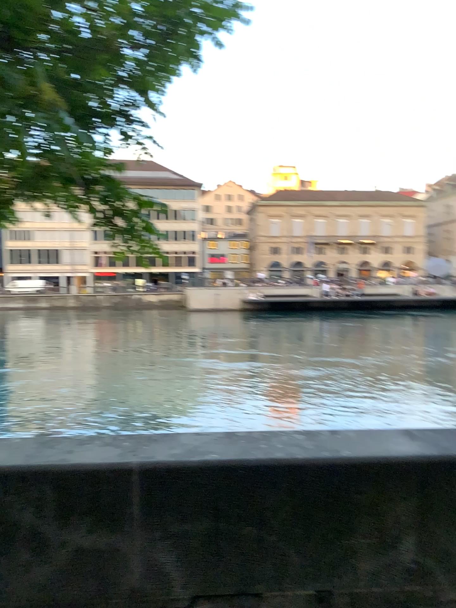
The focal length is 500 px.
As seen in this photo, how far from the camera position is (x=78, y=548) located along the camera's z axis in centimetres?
219

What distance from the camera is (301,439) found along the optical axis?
233 cm

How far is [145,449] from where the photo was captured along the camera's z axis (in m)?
2.31

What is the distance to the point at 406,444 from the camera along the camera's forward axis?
2277mm

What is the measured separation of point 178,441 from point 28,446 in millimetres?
679

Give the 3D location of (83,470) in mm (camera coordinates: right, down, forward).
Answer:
(-626, 752, 2184)

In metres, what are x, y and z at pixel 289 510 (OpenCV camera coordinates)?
(0.28, 0.95, 2.23)

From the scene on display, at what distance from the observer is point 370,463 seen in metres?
2.26

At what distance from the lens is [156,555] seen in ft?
7.25

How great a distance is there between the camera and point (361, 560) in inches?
88.9

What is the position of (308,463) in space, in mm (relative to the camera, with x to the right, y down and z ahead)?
(365, 741, 2244)

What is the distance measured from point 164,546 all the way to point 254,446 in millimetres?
583

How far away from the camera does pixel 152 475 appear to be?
220 centimetres

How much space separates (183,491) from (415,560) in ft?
3.62

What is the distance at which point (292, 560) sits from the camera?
88.2 inches
